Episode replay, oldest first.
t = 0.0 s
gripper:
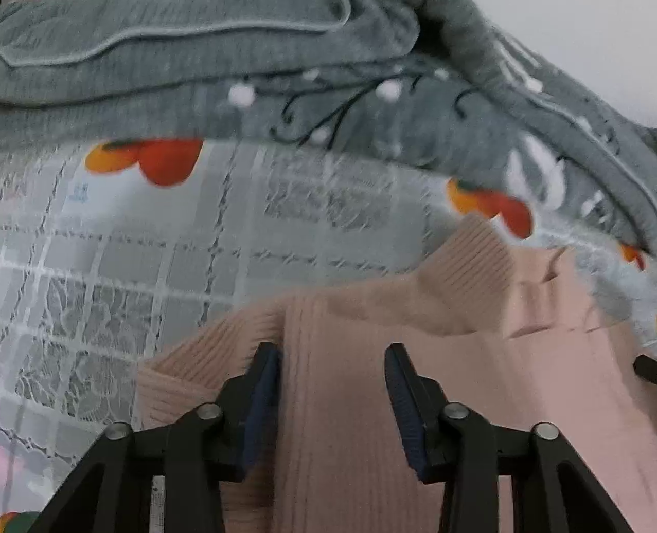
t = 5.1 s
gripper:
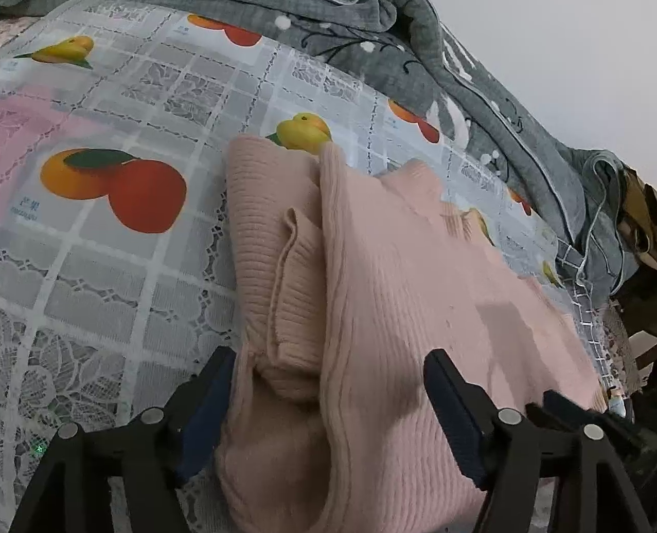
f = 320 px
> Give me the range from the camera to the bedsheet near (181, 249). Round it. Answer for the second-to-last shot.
15 cm
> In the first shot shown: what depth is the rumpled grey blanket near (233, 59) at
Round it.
19 cm
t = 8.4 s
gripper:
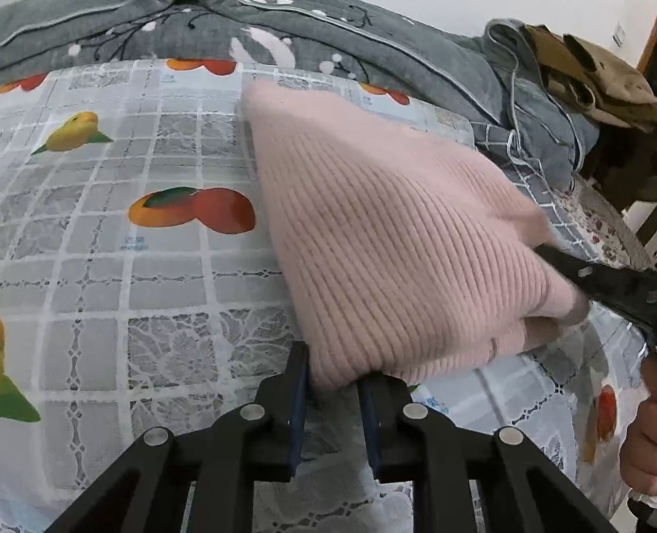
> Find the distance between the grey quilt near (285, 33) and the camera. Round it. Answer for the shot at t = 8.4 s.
34 cm
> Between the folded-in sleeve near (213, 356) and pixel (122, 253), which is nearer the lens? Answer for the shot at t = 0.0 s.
The folded-in sleeve near (213, 356)
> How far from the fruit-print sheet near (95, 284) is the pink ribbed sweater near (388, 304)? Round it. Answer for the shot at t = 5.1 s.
12 cm
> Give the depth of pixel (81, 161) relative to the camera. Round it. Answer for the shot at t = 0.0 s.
15 cm
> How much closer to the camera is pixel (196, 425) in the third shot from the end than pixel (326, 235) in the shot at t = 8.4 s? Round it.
6 cm
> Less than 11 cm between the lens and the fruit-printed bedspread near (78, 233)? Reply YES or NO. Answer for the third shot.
NO
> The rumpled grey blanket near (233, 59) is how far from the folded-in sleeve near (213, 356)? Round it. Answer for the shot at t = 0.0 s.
20 cm
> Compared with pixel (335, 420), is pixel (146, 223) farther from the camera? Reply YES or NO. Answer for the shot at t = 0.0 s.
YES
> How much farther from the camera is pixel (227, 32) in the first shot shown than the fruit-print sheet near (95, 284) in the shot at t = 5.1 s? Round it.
9 cm
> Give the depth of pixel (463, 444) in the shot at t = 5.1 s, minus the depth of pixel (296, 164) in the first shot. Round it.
-11 cm
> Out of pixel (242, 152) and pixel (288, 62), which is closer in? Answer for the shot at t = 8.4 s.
Pixel (242, 152)
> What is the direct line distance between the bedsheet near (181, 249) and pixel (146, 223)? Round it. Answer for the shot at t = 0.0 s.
3 cm
